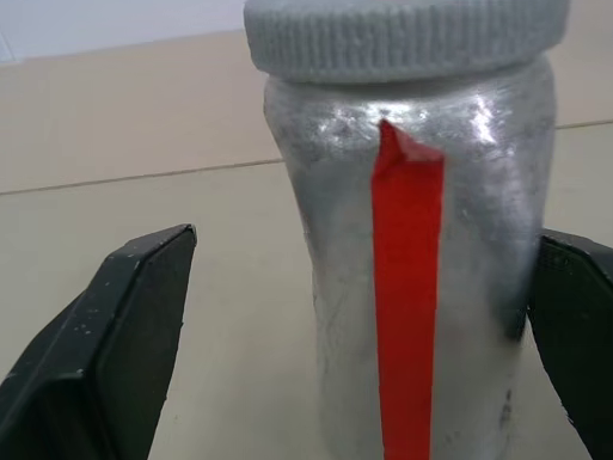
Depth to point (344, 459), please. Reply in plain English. It's roughly 11.7 centimeters from the lens.
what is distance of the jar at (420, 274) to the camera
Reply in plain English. It's about 7.3 centimeters away.
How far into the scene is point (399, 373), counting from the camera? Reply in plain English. It's about 8.3 centimeters away.
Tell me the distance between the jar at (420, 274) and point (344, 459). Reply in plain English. About 6.7 centimeters apart.
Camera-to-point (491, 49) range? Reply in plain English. It's 5.9 centimeters away.
